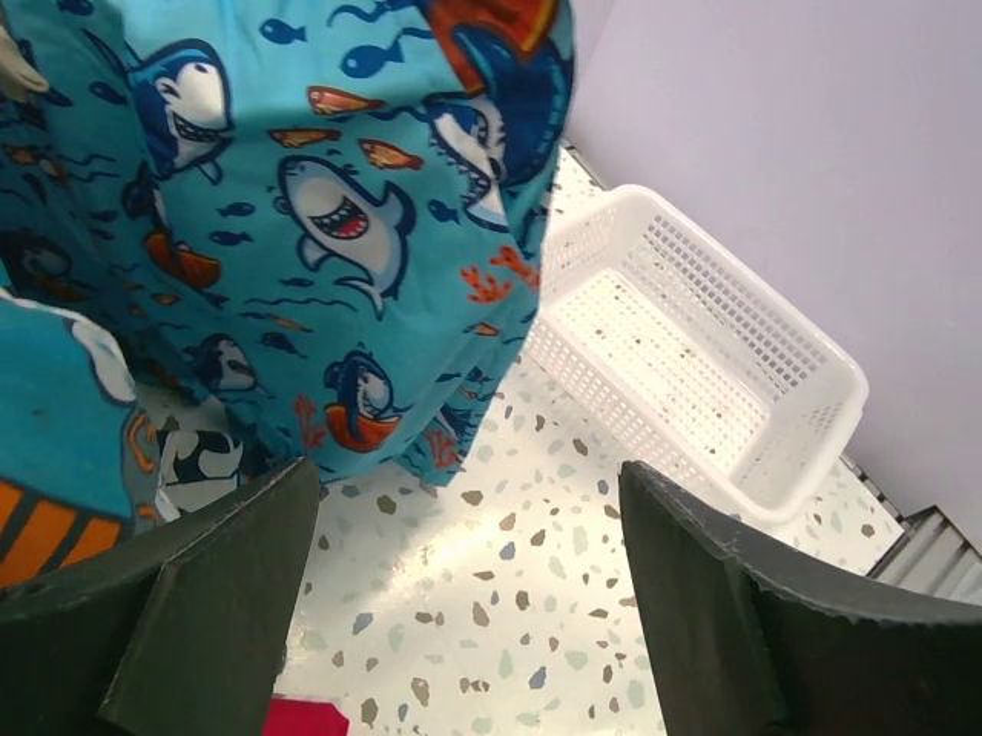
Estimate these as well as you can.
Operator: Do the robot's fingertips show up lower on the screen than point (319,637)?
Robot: No
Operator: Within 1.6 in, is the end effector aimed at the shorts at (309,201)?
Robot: No
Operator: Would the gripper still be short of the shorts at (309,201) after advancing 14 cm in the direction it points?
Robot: No
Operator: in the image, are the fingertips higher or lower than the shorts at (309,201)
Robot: Lower
